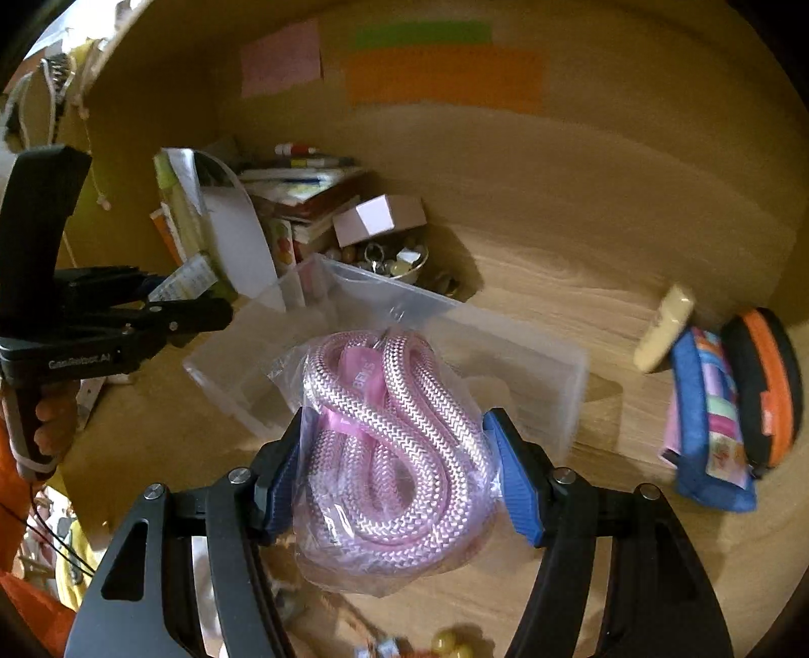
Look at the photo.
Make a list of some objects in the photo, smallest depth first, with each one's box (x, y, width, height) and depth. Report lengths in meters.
1. clear plastic box: [185, 255, 403, 208]; 0.229 m
2. book: [239, 167, 126, 18]; 0.270 m
3. small white box: [334, 195, 92, 52]; 0.274 m

